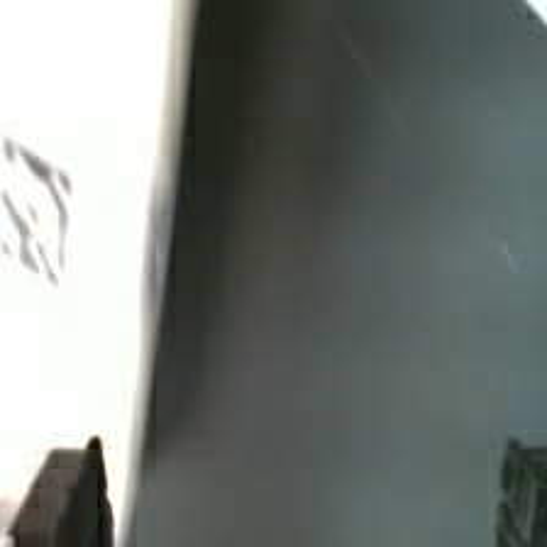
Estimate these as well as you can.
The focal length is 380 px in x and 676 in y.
Along the camera's viewing axis, the spot at pixel <462, 37> is 127 millimeters out.
The distance from the camera to the spot at pixel <533, 401> comes out to 151 millimeters.
From the viewpoint of this photo, the spot at pixel <335, 196> is 135 millimeters away.
In the real scene, the spot at pixel <462, 37> and the spot at pixel <335, 196> are separated by 50 millimeters, point to point.
The camera sees the spot at pixel <409, 426> at a depth of 151 millimeters.
The spot at pixel <409, 426> and the spot at pixel <279, 98> sit about 87 millimeters from each other.
